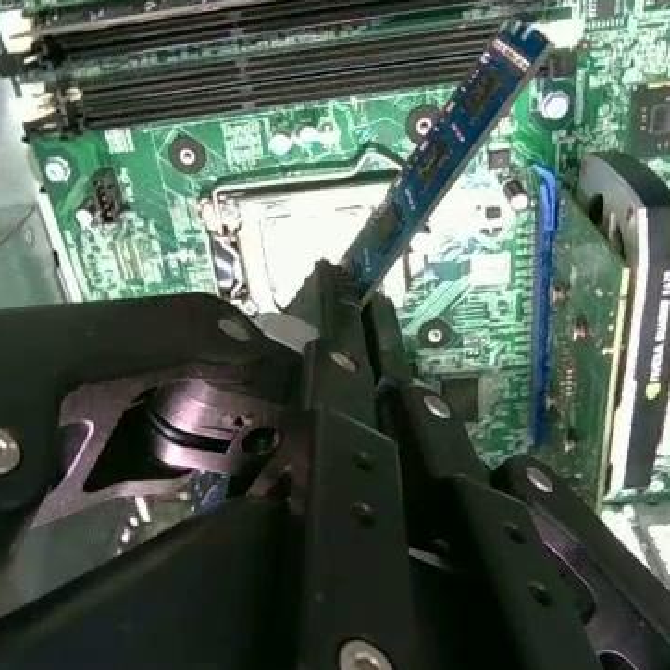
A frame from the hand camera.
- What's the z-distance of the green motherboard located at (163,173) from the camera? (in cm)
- around 23.9 centimeters
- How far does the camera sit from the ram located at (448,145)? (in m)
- around 0.152 meters
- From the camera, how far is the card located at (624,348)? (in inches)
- around 7.2 inches
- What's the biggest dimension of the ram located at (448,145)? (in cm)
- around 6.1 centimeters
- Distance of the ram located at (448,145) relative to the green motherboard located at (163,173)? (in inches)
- around 4.5 inches
